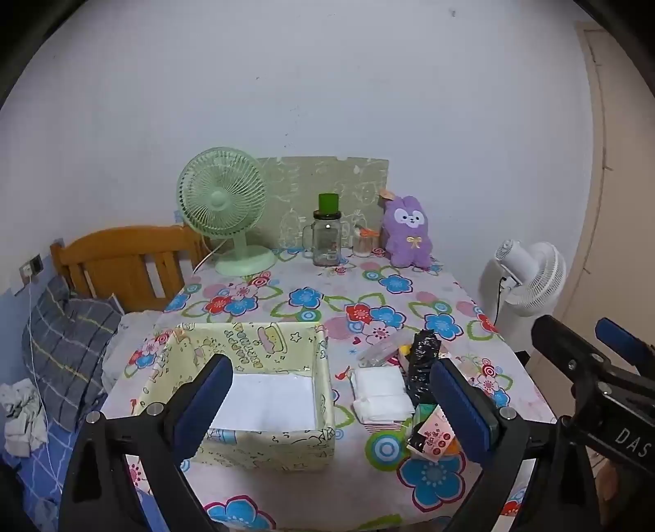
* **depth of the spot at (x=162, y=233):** 69.1 cm.
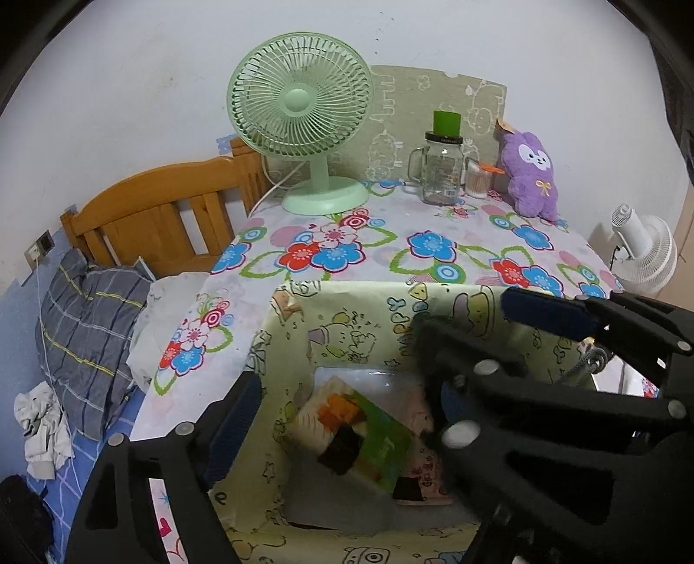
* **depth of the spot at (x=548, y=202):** 42.8 cm.
